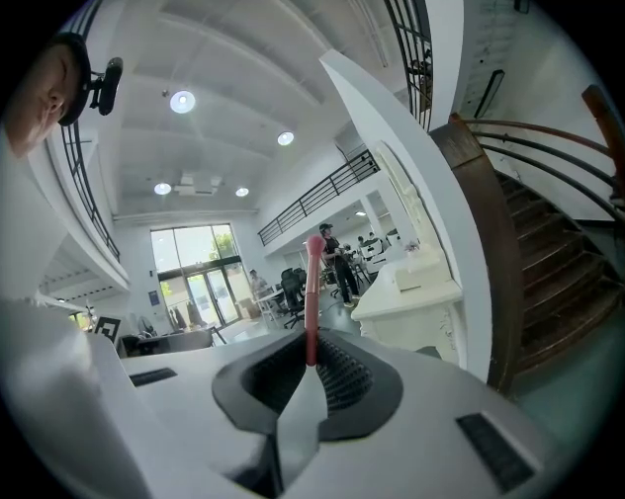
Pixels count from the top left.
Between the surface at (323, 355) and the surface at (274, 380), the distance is 0.038 metres.
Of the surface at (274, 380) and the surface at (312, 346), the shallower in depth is the surface at (274, 380).
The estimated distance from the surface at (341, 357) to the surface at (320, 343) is 0.024 metres.
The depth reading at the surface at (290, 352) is 0.079 metres.
